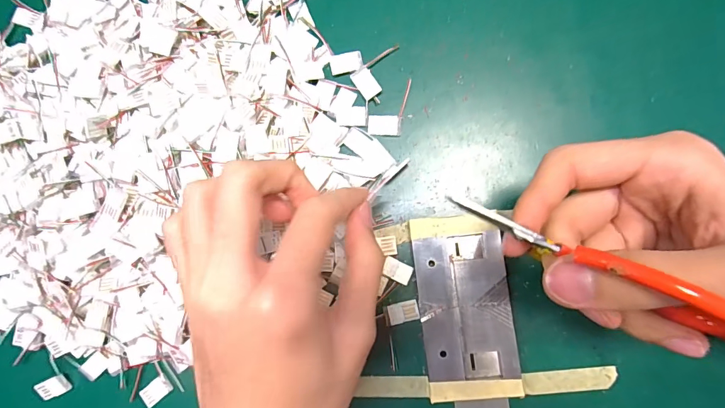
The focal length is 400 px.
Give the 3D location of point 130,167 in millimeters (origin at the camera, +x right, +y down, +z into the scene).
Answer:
(-131, -20, 226)

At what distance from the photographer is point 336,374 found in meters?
0.163

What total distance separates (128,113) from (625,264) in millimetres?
258

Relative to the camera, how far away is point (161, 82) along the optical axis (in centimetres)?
24.2

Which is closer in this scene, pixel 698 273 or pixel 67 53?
pixel 698 273

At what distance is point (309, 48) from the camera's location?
0.825ft

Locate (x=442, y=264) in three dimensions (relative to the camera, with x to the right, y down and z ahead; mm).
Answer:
(45, 34, 222)

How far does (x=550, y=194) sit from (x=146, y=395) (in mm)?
256

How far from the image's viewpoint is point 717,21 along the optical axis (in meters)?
0.223

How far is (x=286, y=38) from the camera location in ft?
0.818

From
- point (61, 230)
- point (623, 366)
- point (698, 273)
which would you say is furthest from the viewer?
point (61, 230)

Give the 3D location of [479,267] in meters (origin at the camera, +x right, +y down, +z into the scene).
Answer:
(0.065, 0.035, 0.220)

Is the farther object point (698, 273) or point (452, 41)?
point (452, 41)

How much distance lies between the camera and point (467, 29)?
0.796 feet

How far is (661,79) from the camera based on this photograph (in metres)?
0.224

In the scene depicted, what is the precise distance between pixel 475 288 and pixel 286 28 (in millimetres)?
194

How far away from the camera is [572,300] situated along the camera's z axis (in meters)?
0.140

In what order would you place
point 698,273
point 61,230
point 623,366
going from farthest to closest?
point 61,230 > point 623,366 > point 698,273

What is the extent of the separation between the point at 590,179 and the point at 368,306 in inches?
4.24

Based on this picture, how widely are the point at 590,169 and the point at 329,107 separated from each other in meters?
0.147

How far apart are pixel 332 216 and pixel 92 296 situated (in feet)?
0.560

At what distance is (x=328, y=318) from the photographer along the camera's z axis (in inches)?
6.70

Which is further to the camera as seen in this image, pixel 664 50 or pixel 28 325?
pixel 28 325
